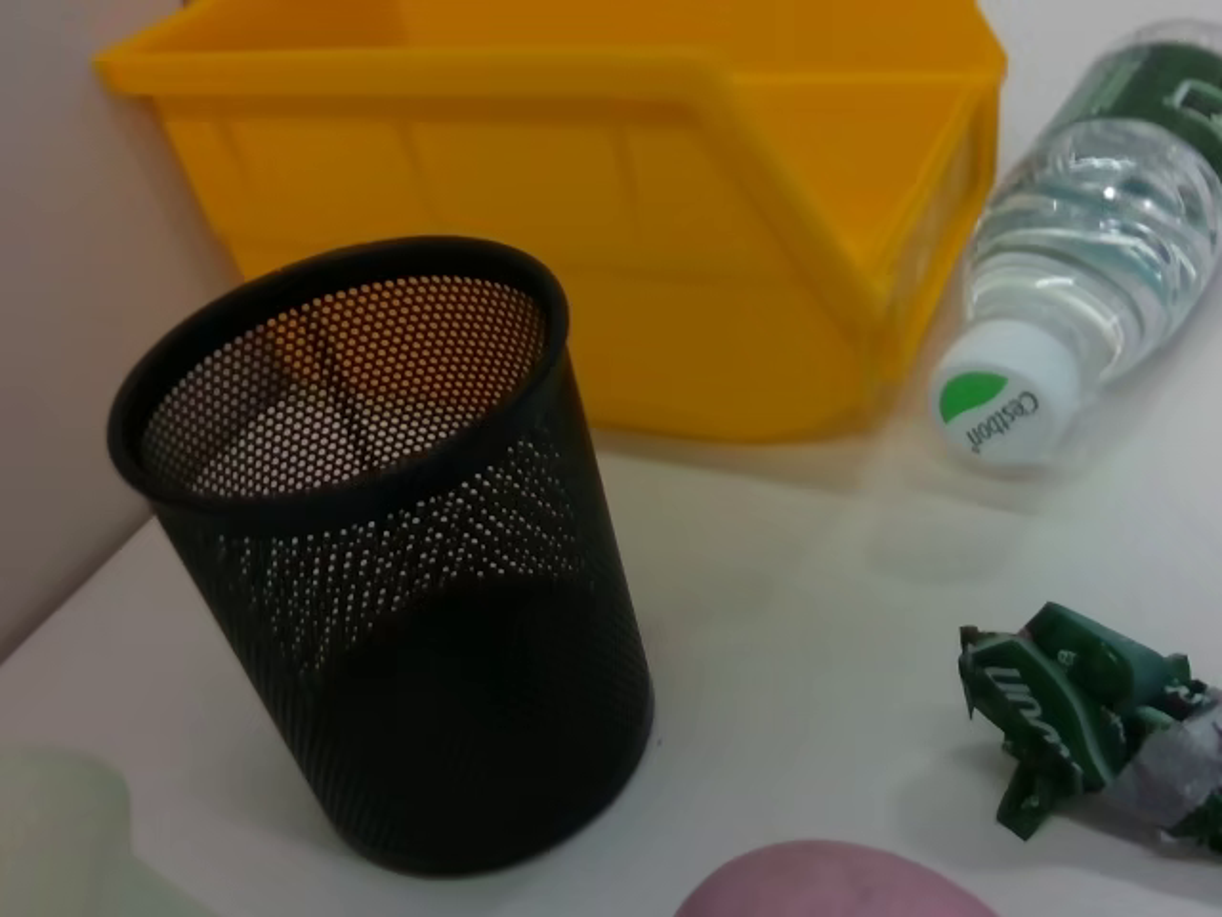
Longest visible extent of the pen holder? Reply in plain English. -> The overall length of the pen holder works out to 12.9 cm.
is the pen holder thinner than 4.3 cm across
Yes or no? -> No.
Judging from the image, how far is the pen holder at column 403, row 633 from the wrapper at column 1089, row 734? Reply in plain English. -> The direct distance between the pen holder and the wrapper works out to 12.4 cm.
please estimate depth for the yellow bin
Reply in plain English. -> The yellow bin is at a depth of 29.0 cm.
